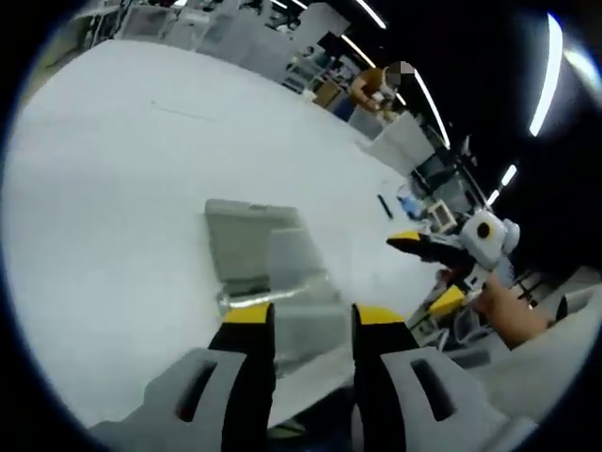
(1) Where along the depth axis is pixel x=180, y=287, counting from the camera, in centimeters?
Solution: 18.9 cm
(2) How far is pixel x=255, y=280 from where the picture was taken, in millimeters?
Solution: 224 mm
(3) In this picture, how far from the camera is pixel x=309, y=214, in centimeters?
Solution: 42.7 cm
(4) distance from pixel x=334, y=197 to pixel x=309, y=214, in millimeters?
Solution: 139 mm
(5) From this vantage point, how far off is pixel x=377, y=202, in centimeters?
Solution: 74.5 cm
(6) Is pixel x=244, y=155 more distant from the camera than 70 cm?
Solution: no
